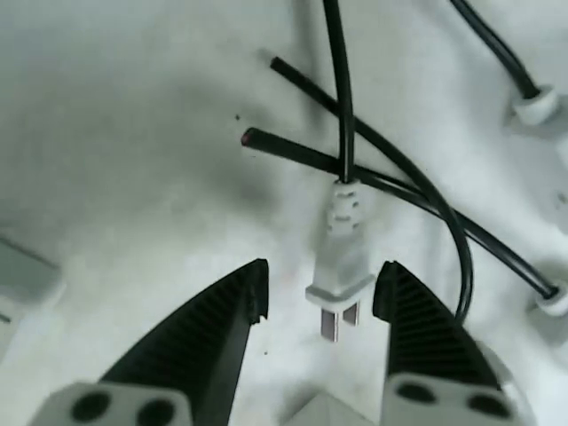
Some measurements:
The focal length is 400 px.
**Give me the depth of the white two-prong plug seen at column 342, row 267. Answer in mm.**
approx. 144 millimeters

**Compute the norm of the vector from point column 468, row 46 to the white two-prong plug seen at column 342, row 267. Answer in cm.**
approx. 8.8 centimeters

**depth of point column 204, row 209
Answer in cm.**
approx. 15.1 centimeters

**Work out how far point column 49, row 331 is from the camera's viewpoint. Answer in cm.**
approx. 16.4 centimeters

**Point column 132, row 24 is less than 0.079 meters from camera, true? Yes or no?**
no

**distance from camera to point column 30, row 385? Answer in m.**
approx. 0.169 meters

